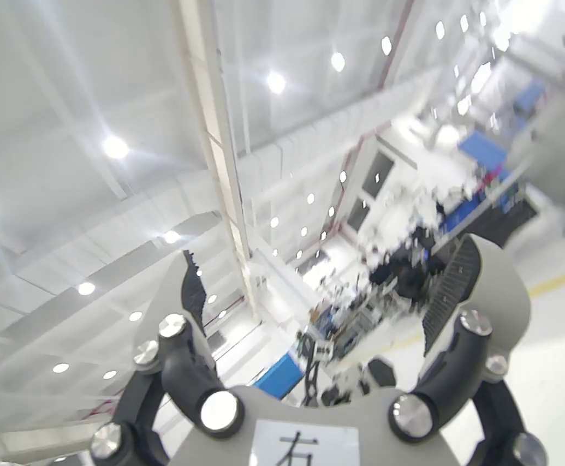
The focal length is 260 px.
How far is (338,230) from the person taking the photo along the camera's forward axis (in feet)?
22.133

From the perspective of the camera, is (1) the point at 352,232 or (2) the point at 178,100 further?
(1) the point at 352,232

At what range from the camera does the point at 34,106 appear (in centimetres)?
228.3

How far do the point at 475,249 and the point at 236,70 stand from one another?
3513 millimetres

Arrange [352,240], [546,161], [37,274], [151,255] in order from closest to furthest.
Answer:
[546,161]
[37,274]
[151,255]
[352,240]

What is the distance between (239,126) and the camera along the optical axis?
140.24 inches

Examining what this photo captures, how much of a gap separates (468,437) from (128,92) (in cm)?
338.1

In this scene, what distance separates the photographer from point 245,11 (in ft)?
8.646

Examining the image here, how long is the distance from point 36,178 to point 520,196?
4.893m

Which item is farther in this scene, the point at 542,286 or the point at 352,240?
the point at 352,240

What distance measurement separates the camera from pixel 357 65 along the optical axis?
3944mm

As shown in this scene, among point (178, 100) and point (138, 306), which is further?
point (138, 306)

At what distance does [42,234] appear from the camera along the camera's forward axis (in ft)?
9.806

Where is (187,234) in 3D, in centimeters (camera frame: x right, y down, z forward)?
(-145.9, 2.3, 431.1)

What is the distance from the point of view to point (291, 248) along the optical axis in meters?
6.660

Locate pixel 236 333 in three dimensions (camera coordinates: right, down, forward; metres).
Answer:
(-1.034, 2.371, 6.286)

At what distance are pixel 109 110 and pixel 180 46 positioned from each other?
0.930 meters

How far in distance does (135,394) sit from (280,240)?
20.472ft

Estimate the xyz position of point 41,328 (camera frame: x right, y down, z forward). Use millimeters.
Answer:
(-3066, 1210, 3420)

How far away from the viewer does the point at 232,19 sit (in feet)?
8.621

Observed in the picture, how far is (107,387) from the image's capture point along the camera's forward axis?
5093 millimetres

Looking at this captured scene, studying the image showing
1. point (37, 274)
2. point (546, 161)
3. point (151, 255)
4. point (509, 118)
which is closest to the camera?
point (546, 161)

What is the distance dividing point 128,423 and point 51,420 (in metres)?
6.886
